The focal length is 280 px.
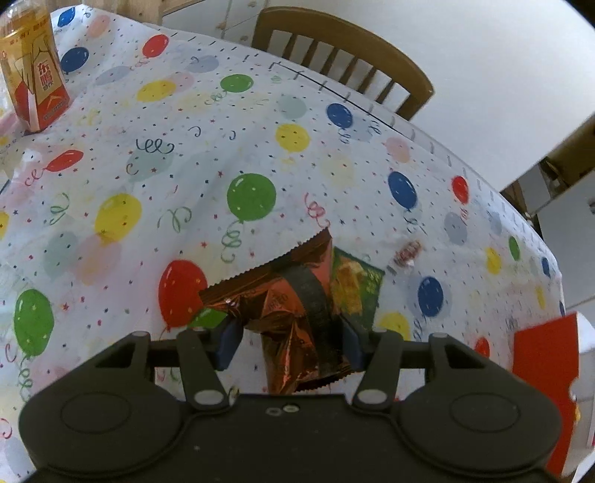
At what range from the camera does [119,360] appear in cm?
7.5

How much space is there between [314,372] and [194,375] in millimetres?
78

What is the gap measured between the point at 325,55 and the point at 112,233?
641 mm

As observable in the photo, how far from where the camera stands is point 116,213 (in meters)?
0.187

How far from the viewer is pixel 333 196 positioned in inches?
10.27

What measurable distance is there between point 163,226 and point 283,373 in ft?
0.457

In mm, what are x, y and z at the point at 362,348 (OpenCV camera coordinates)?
(25, 35, 95)

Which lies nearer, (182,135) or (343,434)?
(343,434)

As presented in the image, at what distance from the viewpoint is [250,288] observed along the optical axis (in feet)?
0.442

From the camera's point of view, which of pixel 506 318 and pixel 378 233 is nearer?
pixel 378 233

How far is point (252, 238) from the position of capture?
217 mm

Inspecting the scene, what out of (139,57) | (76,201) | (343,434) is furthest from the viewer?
(139,57)

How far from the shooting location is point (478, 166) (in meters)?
0.978

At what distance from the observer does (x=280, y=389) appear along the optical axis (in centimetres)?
13.0

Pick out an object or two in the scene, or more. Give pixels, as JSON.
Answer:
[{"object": "yellow bottle", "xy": [33, 74]}]

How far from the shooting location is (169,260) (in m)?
0.185

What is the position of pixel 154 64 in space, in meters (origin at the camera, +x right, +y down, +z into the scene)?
(-0.180, -0.247, 0.266)

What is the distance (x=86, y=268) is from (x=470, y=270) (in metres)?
0.389
